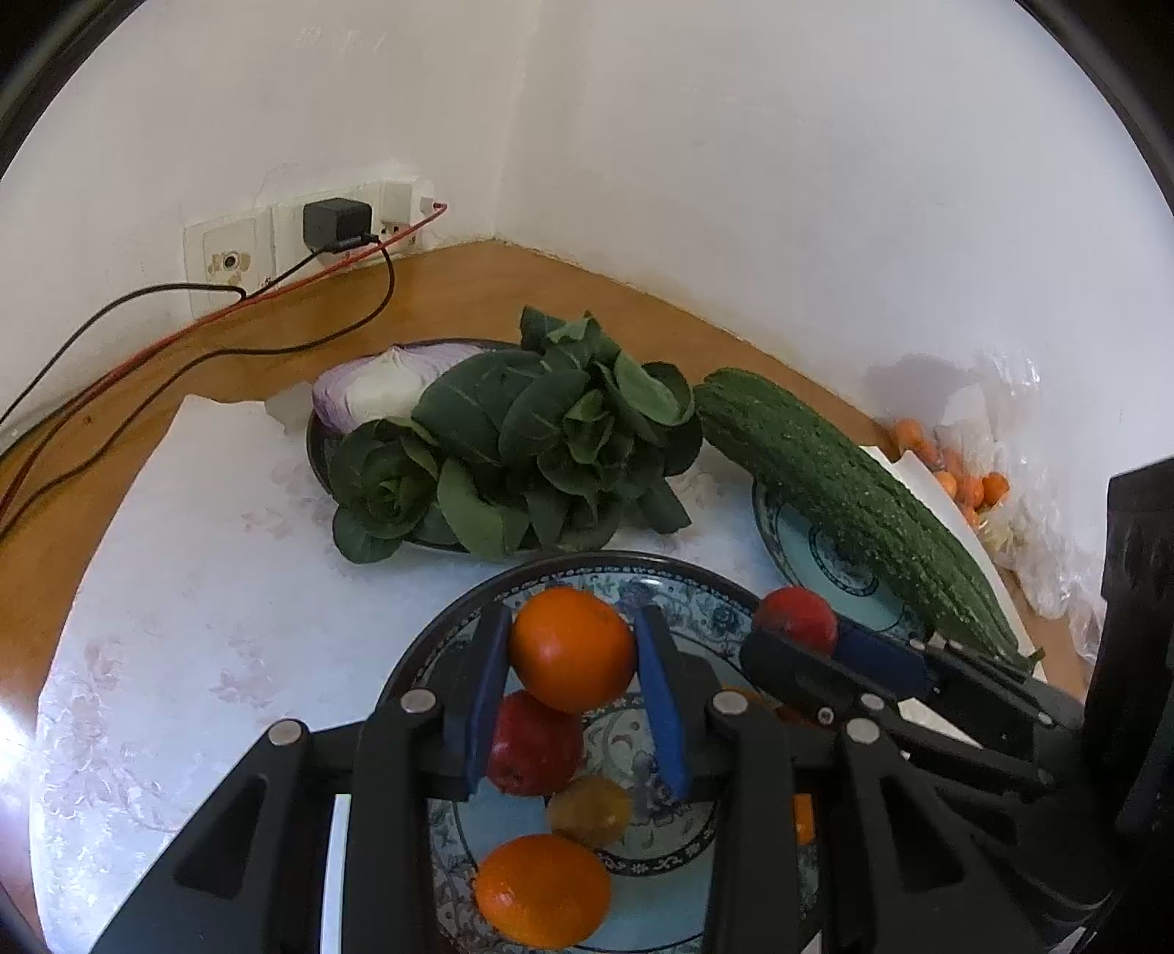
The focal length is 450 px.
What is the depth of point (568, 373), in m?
0.16
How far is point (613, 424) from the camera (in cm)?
17.8
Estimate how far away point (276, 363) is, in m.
0.26
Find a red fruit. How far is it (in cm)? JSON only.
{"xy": [797, 614], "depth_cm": 12.9}
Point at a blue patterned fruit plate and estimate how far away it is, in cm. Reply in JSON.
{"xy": [662, 862], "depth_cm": 10.9}
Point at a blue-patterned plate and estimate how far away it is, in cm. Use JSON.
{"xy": [805, 555], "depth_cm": 22.5}
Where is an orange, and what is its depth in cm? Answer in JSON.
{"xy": [572, 650], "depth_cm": 10.4}
